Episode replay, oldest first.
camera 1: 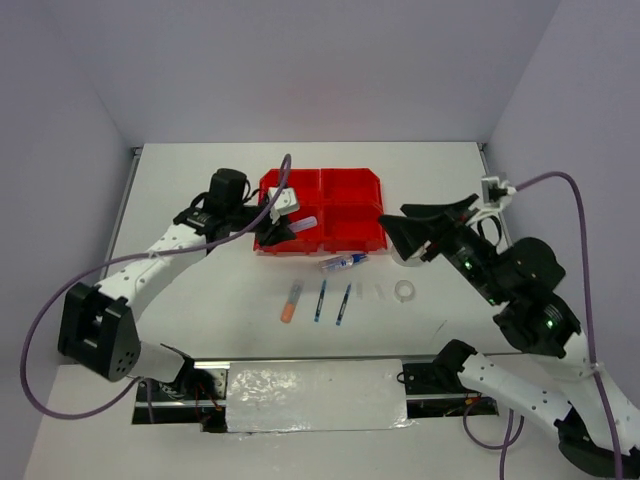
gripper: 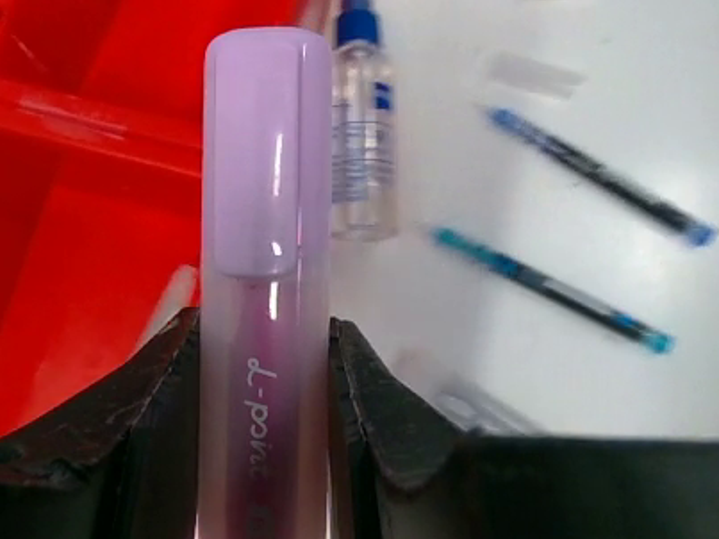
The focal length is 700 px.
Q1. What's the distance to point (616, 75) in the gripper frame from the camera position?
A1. Approx. 0.350 meters.

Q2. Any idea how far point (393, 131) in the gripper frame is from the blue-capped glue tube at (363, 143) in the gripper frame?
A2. Approx. 0.032 meters.

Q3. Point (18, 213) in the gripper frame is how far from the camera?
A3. Approx. 0.303 meters.

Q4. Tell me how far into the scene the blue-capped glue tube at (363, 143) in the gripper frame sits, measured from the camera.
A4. Approx. 0.312 meters.

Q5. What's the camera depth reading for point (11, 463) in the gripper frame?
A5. Approx. 0.069 meters.

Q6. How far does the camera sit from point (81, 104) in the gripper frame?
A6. Approx. 0.259 meters.

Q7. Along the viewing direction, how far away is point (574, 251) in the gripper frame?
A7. Approx. 0.334 meters.

